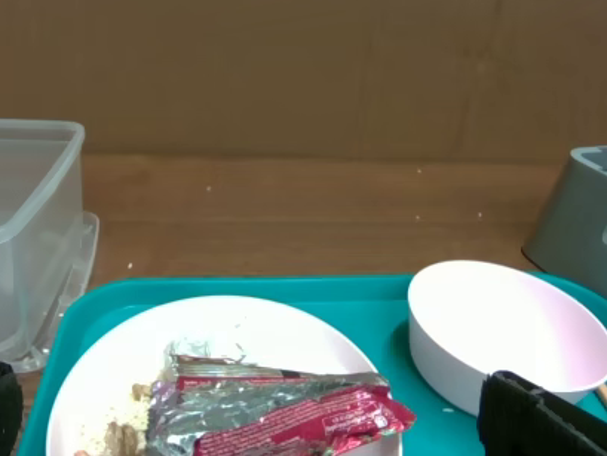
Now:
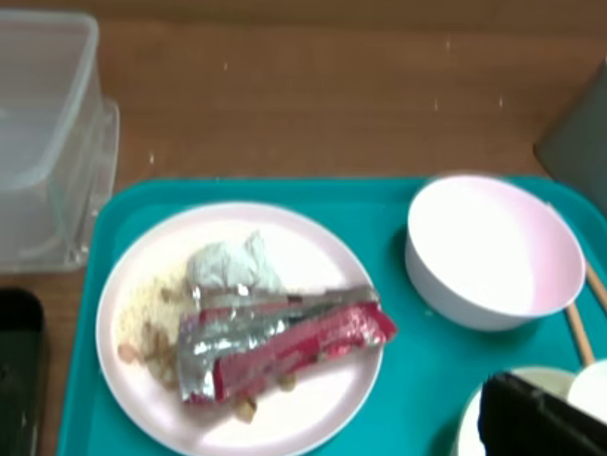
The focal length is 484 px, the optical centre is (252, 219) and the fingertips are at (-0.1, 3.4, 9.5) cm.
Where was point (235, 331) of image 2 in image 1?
[220, 409]
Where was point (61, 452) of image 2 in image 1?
out of view
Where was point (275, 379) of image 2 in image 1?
out of view
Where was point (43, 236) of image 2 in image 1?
[0, 336]
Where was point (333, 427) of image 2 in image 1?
out of view
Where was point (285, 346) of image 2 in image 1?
[283, 428]
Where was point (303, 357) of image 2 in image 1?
[306, 450]
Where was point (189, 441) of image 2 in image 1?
out of view
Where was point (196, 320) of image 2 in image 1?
[172, 389]
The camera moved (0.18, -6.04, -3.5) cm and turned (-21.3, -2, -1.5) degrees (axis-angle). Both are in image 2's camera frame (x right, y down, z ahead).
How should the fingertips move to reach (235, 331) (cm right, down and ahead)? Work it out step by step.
In image 1: (220, 409)
Lens distortion: small
Without the rotation = (220, 409) rotated by (21.3, 2, 1.5) degrees = (236, 219)
Disparity in y = 219 − 331 = -112 px
Pixels from centre = 219 − 219 = 0 px
Depth = (focal length × move down − pixels from centre × move ahead) ÷ disparity = (484 × (-6.04) − 0 × (-3.5)) ÷ (-112) = (-2923.36 − 0) ÷ (-112) = -2923.36 ÷ (-112) = 26.1 cm
Right of the camera = (x − centre x) × depth ÷ focal length = (235 − 252) × 26.1 ÷ 484 = -0.9 cm
Down from the camera = (y − centre y) × depth ÷ focal length = (331 − 219) × 26.1 ÷ 484 = 6.0 cm
From the fingertips = (right, down, depth) − fingertips = (-0.9, 6.0, 26.1) − (-0.1, 3.4, 9.5) = (-0.8, 2.6, 16.6) cm
Between the fingers? no
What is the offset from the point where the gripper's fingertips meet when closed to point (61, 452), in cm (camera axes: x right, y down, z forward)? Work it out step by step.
In image 1: out of view, so can't triangulate
Depth ≈ 26.3 cm
Right of the camera ≈ -10.5 cm
Down from the camera ≈ 12.8 cm
From the fingertips = (right, down, depth) − fingertips = (-10.5, 12.8, 26.3) − (-0.1, 3.4, 9.5) = (-10.4, 9.4, 16.8) cm
Between the fingers? no
